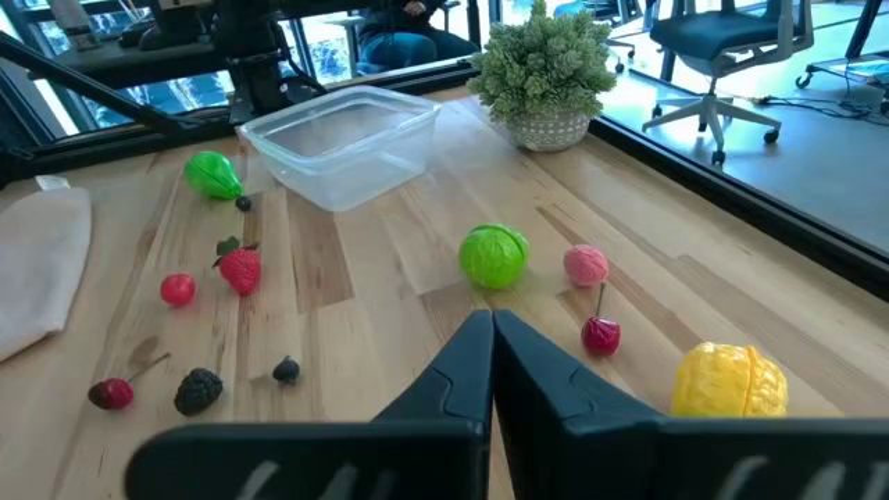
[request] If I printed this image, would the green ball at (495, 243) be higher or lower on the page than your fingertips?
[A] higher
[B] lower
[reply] [A] higher
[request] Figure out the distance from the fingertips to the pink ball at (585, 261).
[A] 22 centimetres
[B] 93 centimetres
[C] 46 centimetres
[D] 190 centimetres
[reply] [A] 22 centimetres
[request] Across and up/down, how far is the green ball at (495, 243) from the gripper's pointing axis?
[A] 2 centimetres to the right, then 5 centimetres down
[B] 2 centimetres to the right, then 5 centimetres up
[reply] [A] 2 centimetres to the right, then 5 centimetres down
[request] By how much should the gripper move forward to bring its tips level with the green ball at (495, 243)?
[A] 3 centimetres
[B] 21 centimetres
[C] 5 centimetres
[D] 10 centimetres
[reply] [B] 21 centimetres
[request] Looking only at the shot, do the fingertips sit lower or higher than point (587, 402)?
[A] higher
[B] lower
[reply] [A] higher
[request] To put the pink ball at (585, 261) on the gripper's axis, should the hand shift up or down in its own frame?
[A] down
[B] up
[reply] [A] down
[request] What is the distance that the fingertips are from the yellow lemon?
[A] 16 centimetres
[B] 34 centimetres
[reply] [A] 16 centimetres
